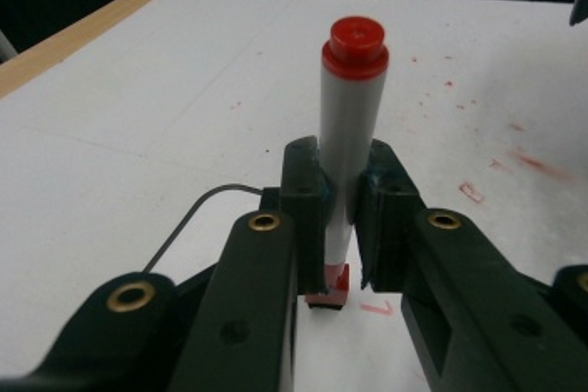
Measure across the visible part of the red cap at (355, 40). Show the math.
True span ~ 1.2 cm
Opposite edges: (355, 17), (355, 79)
Apparent span = 79 - 17 = 62 px
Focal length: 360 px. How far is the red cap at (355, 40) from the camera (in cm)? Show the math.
Depth = focal length * true span / apparent span = 360 * 1.2 / 62 = 7.0 cm
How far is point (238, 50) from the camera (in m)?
0.31
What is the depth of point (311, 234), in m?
0.08
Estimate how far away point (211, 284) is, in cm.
6.0
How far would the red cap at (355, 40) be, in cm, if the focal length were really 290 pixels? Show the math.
Depth = focal length * true span / apparent span = 290 * 1.2 / 62 = 5.6 cm
